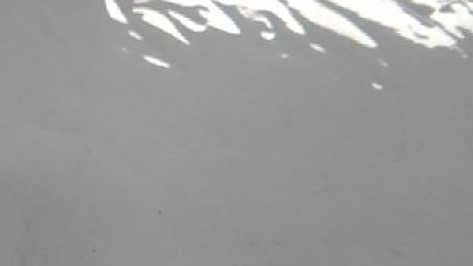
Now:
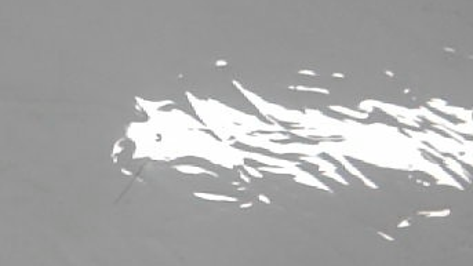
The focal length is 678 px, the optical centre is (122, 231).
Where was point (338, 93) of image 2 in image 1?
out of view
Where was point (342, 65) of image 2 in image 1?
out of view
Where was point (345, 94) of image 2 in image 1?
out of view
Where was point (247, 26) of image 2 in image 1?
out of view
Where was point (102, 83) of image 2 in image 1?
out of view
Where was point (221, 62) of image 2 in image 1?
out of view
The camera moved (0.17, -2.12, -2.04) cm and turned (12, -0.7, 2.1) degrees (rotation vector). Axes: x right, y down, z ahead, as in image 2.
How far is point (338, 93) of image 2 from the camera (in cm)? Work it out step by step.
Same point in image 1: out of view, so can't triangulate
Depth by eye ≈ 19.9 cm
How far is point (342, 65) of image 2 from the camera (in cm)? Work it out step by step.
Same point in image 1: out of view, so can't triangulate
Depth by eye ≈ 20.2 cm
